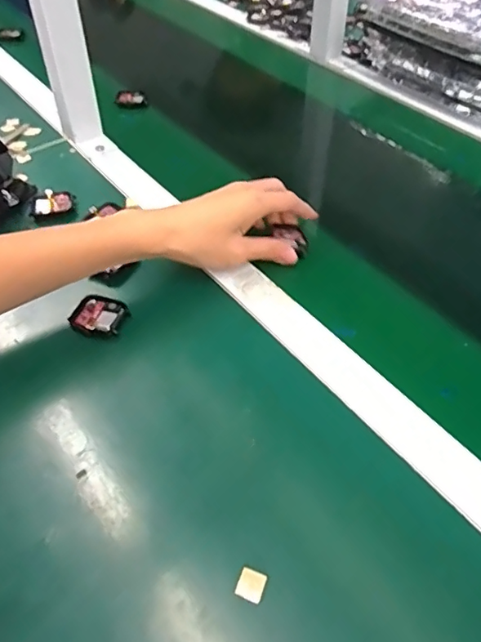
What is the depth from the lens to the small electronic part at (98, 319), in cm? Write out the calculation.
Edge pixels: (69, 316), (129, 316)
Physical size parallel to the image plane ~ 5.3 cm
Size in the image = 129 - 69 = 60 px
Focal length ~ 530 px
Distance = focal length * physical size / size in the image = 530 * 5.3 / 60 = 46.8 cm
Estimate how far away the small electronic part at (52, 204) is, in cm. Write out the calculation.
Edge pixels: (30, 207), (75, 202)
Physical size parallel to the image plane ~ 5.0 cm
Size in the image = sqrt((75 - 30)**2 + (207 - 202)**2) = 45 px
Distance = focal length * physical size / size in the image = 530 * 5.0 / 45 = 58.9 cm
